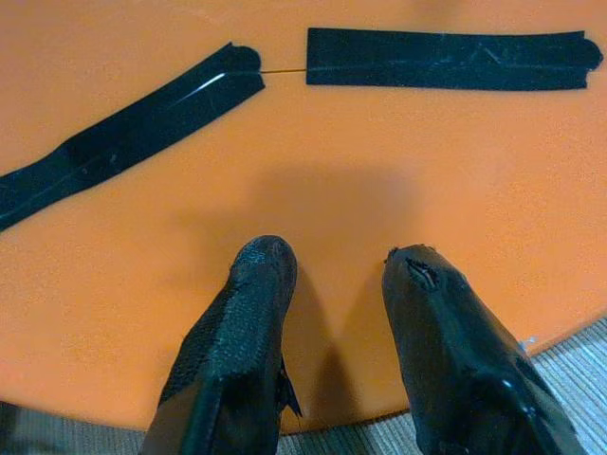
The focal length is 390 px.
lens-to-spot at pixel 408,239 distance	11.4 cm
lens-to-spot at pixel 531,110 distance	12.2 cm
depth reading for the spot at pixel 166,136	13.1 cm
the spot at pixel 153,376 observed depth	10.5 cm
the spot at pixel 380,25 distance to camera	13.5 cm
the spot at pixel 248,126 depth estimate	12.9 cm
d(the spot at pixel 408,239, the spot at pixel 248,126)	6.3 cm
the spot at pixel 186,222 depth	12.2 cm
